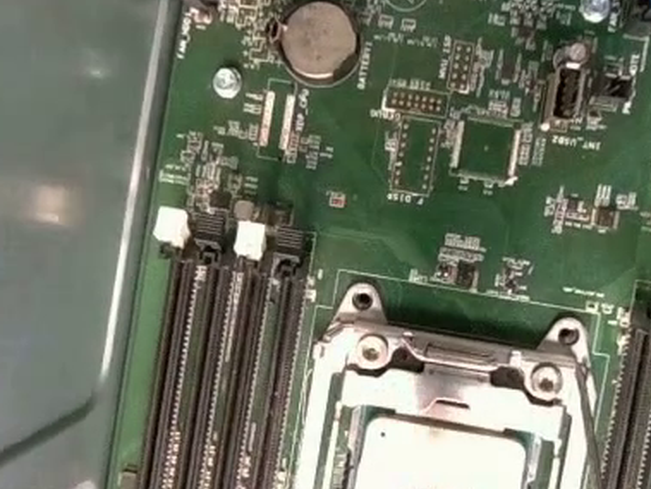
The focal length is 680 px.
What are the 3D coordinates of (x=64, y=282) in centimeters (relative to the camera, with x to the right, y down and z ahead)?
(-5.9, 0.9, 16.1)

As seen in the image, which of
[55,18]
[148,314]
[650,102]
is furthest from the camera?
[148,314]

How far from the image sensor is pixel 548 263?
0.582 ft

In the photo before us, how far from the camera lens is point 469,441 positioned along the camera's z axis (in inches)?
6.85

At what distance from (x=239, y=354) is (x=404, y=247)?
5.3 centimetres

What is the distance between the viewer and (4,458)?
0.485 feet

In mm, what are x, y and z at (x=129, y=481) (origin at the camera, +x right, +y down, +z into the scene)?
(-54, 66, 195)

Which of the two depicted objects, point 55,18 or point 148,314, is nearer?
point 55,18

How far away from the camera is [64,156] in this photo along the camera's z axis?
152mm

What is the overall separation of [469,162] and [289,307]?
0.204ft

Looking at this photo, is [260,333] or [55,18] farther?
[260,333]

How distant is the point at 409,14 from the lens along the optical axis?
18.1cm

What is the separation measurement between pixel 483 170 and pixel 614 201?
0.036 metres

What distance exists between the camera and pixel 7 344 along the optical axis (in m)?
0.142

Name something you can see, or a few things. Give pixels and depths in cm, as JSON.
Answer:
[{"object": "cpu cover", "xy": [449, 376], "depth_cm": 17.5}, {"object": "green motherboard", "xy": [492, 71], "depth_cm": 17.8}, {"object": "round coin battery", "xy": [322, 42], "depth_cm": 17.8}]

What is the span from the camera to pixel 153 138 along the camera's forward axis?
0.627ft

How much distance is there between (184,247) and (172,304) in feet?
0.058

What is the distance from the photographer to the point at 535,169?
177 mm
